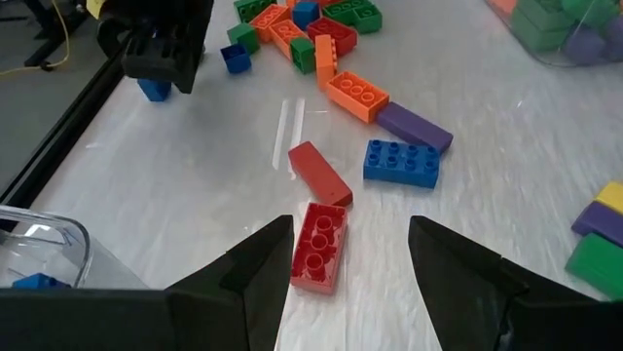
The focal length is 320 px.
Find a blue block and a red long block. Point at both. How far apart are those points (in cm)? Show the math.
Blue block: pixel (399, 162), depth ≈ 27.7 cm
Red long block: pixel (325, 25), depth ≈ 42.0 cm
Offset in the image plane ≈ 19.9 cm
Depth offset = 42.0 − 27.7 = 14.3 cm
Distance = √(offset in the image plane² + depth offset²) = √(19.9² + 14.3²) = 24.5 cm
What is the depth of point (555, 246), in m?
0.236
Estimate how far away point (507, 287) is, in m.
0.060
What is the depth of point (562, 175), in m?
0.271
